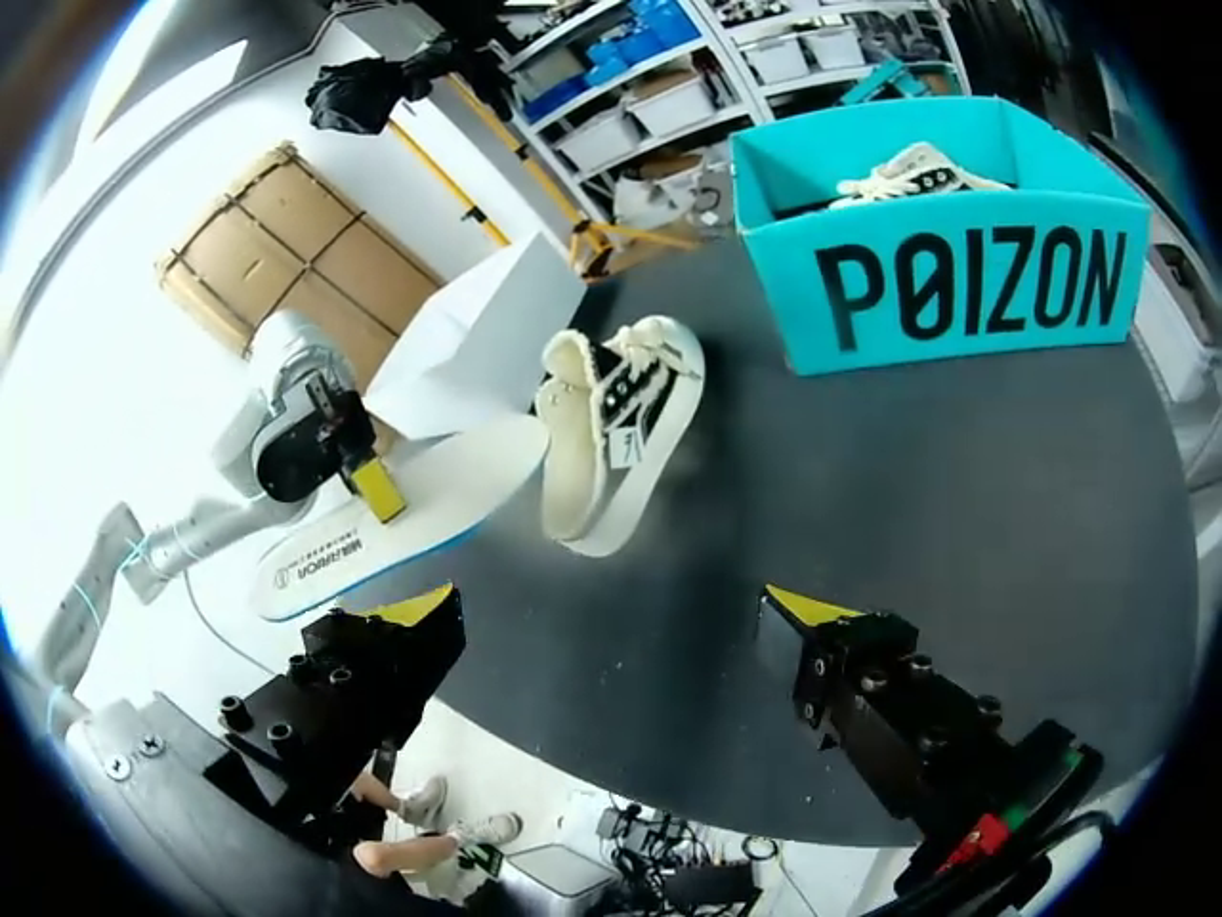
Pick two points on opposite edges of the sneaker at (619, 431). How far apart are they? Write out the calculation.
Real span: about 19.6 cm
Edges: (619, 331), (619, 543)
Span in pixels = 543 - 331 = 212 px
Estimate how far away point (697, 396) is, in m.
0.39
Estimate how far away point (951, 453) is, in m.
0.22
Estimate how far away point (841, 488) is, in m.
0.27
